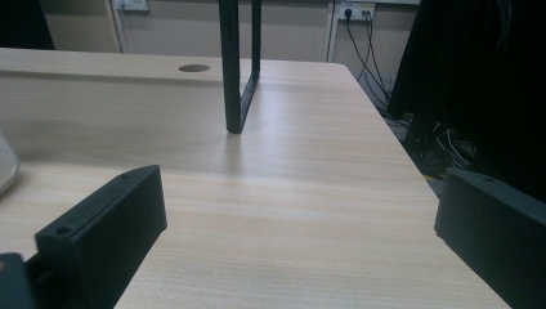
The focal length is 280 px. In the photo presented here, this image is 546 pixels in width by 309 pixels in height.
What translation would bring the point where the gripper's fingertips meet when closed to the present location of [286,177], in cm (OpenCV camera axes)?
(0.1, 0.9, 8.0)

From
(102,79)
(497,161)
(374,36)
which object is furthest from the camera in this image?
(374,36)

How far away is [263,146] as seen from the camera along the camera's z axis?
0.742 feet

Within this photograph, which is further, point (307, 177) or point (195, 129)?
point (195, 129)

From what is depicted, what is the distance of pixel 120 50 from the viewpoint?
149.1 cm

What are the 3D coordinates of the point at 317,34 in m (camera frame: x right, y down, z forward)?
(0.226, -0.607, 1.409)

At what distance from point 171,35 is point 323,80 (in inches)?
51.90

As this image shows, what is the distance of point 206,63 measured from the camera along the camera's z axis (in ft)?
1.455

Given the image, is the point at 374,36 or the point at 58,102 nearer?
the point at 58,102

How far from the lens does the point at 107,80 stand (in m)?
0.361

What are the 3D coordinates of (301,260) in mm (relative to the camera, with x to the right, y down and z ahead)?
(14, 51, 135)

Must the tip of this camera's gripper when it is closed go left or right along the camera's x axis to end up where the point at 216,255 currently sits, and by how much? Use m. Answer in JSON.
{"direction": "left", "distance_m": 0.036}

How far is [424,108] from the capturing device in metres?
1.164

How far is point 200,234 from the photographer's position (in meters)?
0.147

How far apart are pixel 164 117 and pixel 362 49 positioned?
4.593 feet

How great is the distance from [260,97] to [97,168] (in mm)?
184

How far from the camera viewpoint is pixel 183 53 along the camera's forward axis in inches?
58.68

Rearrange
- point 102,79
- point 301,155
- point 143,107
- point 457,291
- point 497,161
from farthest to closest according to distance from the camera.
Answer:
point 497,161 > point 102,79 > point 143,107 > point 301,155 > point 457,291

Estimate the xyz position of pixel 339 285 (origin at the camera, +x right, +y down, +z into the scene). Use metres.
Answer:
(0.030, 0.058, 0.125)

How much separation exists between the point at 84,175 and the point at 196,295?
12.6 cm

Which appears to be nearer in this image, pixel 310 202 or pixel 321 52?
pixel 310 202

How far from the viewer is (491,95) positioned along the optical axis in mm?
1054

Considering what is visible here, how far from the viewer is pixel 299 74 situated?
409 millimetres

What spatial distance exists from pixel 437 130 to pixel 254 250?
51.75 inches

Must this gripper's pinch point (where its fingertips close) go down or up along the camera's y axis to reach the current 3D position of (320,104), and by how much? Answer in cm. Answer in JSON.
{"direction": "up", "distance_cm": 6.1}

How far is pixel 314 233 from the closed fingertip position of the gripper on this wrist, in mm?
54

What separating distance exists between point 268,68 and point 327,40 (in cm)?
112.7
